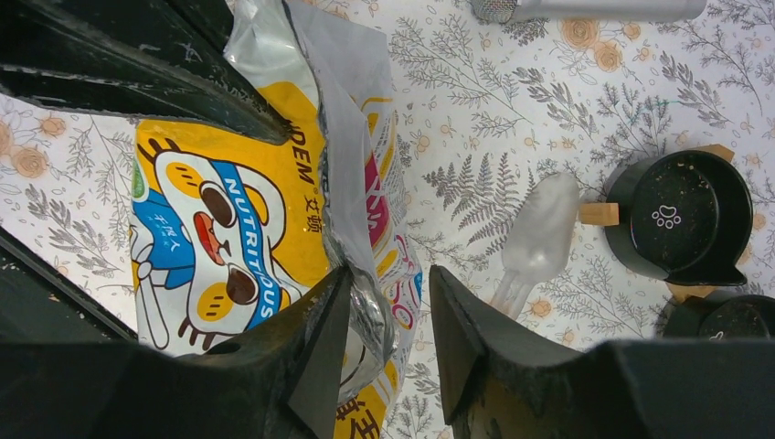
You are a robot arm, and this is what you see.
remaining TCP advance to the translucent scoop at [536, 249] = 5.8 inches
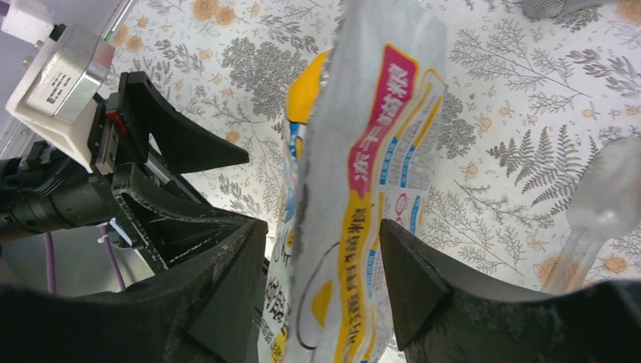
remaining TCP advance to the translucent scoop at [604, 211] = 5.0 inches
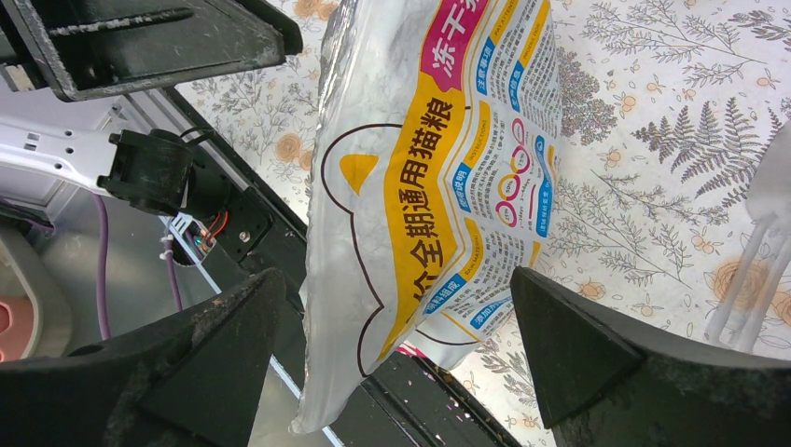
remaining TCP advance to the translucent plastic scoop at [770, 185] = 6.6 inches
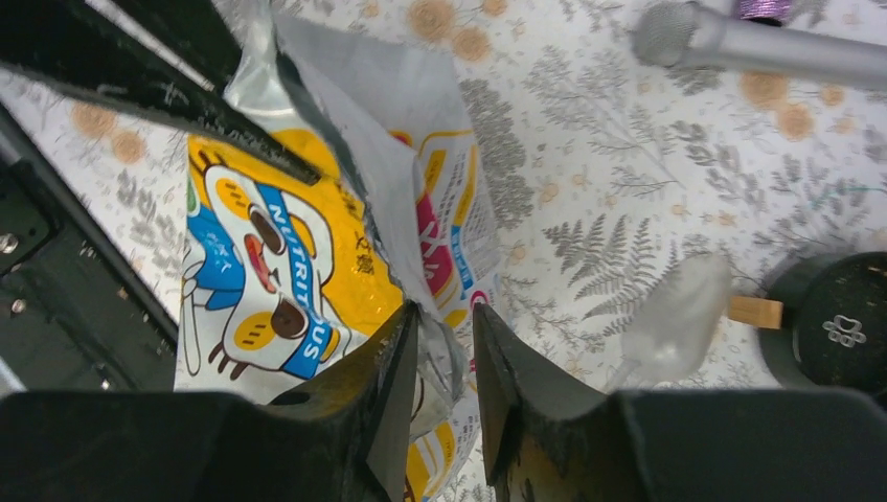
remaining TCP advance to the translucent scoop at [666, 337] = 4.0 inches
